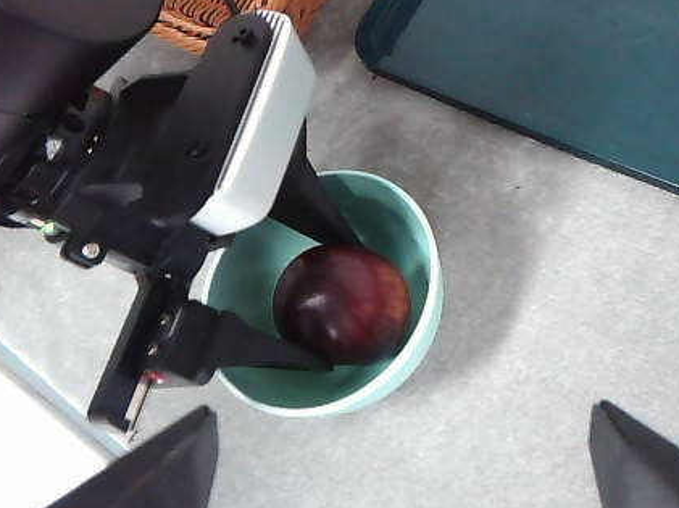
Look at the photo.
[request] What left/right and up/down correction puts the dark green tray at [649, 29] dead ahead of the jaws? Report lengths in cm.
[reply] right 12.9, up 4.3
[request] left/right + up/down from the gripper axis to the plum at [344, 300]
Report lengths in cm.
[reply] left 2.6, down 6.0
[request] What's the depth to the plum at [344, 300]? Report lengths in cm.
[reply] 31.3
